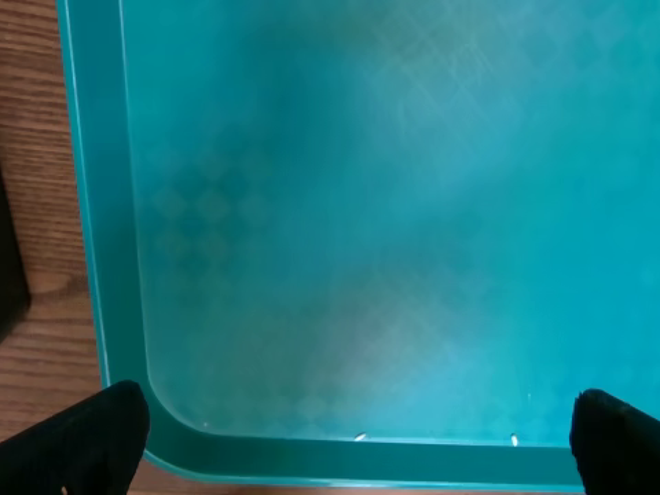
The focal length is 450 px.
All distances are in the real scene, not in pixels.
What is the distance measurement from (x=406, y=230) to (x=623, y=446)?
0.411 ft

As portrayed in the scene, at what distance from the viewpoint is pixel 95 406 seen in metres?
0.08

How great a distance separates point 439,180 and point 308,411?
0.13m

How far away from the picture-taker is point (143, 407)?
0.10 m

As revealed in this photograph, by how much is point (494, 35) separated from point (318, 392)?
0.17 meters

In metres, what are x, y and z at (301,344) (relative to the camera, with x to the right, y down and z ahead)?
(-0.013, 0.045, 0.209)

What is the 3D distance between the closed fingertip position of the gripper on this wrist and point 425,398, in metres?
0.14

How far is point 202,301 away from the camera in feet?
0.67

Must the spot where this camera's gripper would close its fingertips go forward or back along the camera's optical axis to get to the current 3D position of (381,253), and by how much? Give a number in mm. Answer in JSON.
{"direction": "forward", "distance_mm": 99}

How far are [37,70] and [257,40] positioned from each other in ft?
0.28

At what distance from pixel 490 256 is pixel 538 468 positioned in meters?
0.12

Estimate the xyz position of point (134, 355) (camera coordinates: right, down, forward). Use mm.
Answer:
(-88, 49, 207)

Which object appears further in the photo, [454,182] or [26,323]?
[26,323]

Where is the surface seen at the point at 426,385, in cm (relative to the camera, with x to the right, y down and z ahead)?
(4.7, 6.7, 21.5)

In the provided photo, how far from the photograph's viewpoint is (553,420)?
0.22 m

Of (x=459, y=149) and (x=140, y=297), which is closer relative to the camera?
(x=459, y=149)

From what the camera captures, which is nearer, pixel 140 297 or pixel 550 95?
pixel 550 95

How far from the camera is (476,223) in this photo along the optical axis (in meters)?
0.19

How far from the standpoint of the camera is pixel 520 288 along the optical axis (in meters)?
0.20

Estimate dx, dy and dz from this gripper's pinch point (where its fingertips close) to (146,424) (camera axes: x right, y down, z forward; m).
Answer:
(-0.046, 0.005, 0.006)

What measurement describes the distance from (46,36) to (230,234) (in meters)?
0.10

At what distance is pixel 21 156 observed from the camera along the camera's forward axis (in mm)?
186

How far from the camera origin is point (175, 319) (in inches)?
8.15

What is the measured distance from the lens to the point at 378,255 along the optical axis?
194 mm

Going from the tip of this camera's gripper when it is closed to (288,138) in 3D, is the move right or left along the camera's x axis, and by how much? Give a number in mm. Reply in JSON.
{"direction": "left", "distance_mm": 22}
